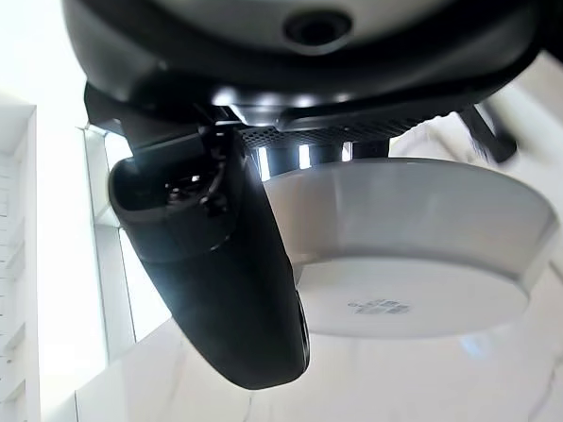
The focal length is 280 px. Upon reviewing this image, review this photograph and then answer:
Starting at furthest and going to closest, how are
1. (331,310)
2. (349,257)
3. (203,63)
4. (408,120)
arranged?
(331,310) → (349,257) → (408,120) → (203,63)

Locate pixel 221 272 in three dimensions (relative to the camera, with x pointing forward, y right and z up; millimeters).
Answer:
(61, -13, -13)

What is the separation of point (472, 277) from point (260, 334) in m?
0.111

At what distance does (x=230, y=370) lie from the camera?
0.081 metres

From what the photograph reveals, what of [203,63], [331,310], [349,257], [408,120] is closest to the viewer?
[203,63]

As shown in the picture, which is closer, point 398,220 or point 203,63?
point 203,63

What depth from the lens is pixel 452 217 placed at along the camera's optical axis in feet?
0.428

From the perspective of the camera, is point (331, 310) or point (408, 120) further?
point (331, 310)

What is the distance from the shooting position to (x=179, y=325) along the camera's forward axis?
0.070m

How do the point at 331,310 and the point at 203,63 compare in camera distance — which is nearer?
the point at 203,63

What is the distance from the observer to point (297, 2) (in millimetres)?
43

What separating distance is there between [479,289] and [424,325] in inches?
1.57

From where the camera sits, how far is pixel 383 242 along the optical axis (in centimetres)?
12.3

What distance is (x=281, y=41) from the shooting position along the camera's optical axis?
4.8cm

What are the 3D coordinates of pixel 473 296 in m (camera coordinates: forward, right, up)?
(0.141, 0.096, -0.043)

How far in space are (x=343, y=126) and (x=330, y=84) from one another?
2.1 cm

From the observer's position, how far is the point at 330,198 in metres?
0.126

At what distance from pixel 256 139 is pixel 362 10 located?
5.8cm

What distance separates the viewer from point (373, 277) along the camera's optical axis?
0.132m

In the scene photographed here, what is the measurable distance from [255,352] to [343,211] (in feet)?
0.233

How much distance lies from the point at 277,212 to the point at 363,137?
0.058m

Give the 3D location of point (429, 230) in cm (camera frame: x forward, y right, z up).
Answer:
(12.7, 6.7, -0.9)

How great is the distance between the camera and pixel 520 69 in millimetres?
62
